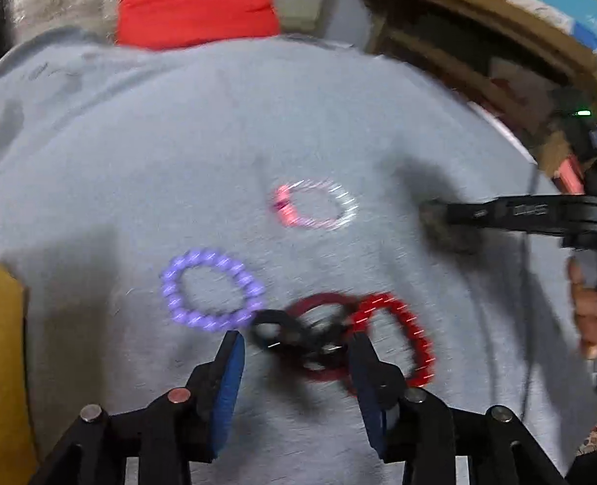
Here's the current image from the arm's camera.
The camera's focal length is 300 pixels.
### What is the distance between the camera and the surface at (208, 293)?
7 in

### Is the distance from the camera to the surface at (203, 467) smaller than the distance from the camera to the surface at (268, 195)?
yes

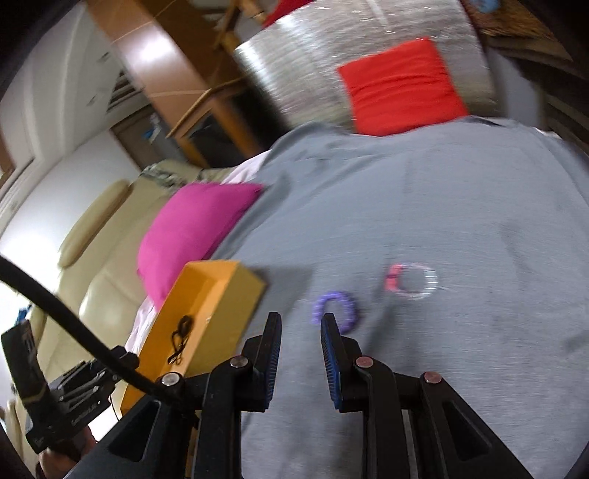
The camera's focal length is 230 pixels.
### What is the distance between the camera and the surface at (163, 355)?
15 in

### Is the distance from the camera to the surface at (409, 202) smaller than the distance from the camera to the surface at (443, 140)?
yes

